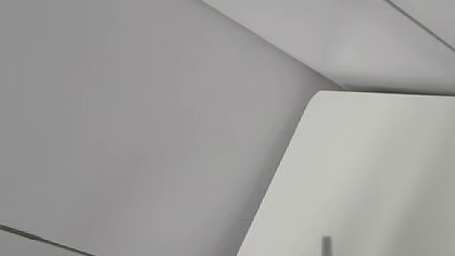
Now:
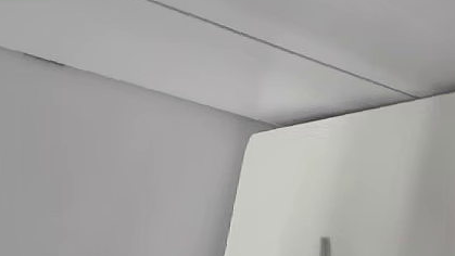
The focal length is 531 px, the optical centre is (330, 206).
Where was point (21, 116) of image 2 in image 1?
[101, 16]
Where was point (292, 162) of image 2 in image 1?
[357, 128]
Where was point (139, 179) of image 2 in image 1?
[197, 107]
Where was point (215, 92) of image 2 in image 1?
[298, 40]
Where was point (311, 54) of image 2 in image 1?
[428, 27]
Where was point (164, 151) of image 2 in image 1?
[228, 85]
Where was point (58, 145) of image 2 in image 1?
[129, 54]
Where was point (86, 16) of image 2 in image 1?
out of view
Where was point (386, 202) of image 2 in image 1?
out of view
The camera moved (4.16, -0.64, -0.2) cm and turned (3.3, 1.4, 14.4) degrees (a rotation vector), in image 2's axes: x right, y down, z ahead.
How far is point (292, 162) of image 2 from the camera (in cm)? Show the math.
Match in image 1: (357, 128)
Lens distortion: small
With the camera's turn undone = (357, 128) rotated by (-3.3, -1.4, -14.4) degrees = (328, 156)
Parallax in x = 328 - 292 = 36 px
Pixels from centre = 328 - 330 = -2 px
Depth = (focal length * move right - pixels from centre * move ahead) / parallax = (531 * 4.16 - (-2) * (-0.2)) / 36 = (2208.96 - 0.4) / 36 = 2208.56 / 36 = 61.3 cm
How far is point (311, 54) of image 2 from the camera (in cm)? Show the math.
Match in image 1: (428, 27)
Lens distortion: small
With the camera's turn undone = (428, 27) rotated by (-3.3, -1.4, -14.4) degrees = (370, 44)
Parallax in x = 370 - 311 = 59 px
Pixels from centre = 370 - 330 = 40 px
Depth = (focal length * move right - pixels from centre * move ahead) / parallax = (531 * 4.16 - 40 * (-0.2)) / 59 = (2208.96 - (-8)) / 59 = 2216.96 / 59 = 37.6 cm
